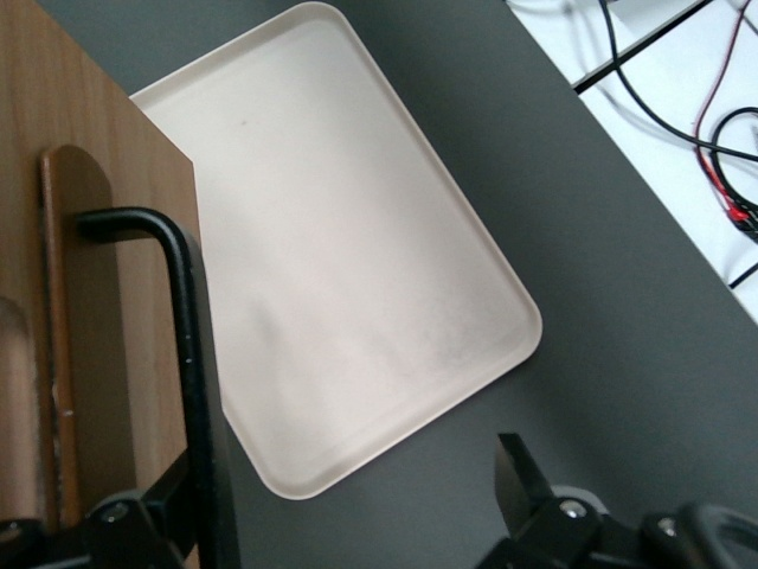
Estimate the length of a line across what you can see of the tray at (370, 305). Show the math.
Real span ≈ 38.4 cm
Edge pixels: (187, 65), (420, 425)
Apparent span = √((420 - 187)² + (425 - 65)²) = 429 px
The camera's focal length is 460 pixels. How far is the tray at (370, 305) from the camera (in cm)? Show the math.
Depth = focal length × real span / apparent span = 460 × 38.4 / 429 = 41.2 cm
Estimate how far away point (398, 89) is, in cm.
42.3
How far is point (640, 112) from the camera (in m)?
0.435
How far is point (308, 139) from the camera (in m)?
0.414
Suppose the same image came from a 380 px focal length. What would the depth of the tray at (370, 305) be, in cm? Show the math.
Depth = focal length × real span / apparent span = 380 × 38.4 / 429 = 34.0 cm
